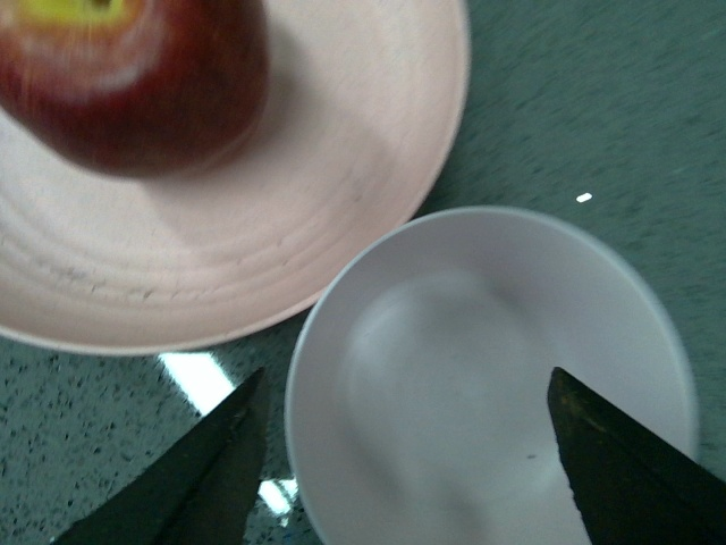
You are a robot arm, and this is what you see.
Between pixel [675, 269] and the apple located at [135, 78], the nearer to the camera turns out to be the apple located at [135, 78].
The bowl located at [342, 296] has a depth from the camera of 13.2 centimeters.
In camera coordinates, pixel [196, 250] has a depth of 17.4 centimeters.
